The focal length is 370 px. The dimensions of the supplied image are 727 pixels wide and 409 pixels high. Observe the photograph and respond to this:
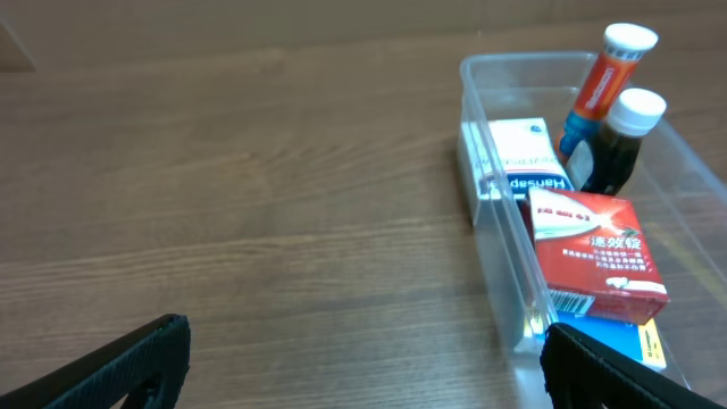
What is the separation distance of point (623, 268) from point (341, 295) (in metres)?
0.19

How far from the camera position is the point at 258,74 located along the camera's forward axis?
524mm

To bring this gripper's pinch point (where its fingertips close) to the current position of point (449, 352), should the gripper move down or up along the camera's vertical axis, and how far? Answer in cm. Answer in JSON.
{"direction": "down", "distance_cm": 7.0}

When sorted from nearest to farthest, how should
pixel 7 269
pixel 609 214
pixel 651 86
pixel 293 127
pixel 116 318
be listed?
pixel 609 214 < pixel 116 318 < pixel 7 269 < pixel 293 127 < pixel 651 86

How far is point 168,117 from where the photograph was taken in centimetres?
46.2

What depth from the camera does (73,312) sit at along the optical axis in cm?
29.1

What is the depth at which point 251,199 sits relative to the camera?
0.36 meters

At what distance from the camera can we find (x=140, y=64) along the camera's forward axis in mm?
556

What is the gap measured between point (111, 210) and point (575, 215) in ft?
1.35

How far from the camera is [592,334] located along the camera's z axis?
229 mm

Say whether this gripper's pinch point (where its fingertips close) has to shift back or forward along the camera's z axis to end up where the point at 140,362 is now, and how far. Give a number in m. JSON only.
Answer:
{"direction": "back", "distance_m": 0.020}

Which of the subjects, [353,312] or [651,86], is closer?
[353,312]

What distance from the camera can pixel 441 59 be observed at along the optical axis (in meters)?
0.53

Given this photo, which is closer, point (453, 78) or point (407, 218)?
point (407, 218)

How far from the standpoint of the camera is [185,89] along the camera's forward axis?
19.90 inches

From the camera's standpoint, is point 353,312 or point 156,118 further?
point 156,118

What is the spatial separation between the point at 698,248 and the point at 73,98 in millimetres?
731

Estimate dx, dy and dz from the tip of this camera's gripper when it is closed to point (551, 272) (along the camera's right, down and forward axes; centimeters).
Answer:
(11.6, 0.7, 13.2)

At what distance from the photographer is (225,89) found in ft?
1.64

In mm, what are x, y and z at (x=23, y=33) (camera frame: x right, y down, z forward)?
(-488, -246, 523)

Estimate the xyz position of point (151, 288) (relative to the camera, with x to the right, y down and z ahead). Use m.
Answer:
(-0.177, 0.068, 0.304)

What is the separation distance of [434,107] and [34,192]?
0.45 metres

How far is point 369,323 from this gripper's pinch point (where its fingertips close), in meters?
0.19

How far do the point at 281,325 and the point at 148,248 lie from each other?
0.15m

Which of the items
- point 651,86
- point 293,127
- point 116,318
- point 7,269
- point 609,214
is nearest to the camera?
point 609,214

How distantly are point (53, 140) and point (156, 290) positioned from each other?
11.34 inches

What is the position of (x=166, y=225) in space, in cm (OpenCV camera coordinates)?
(-18.8, 1.9, 34.6)
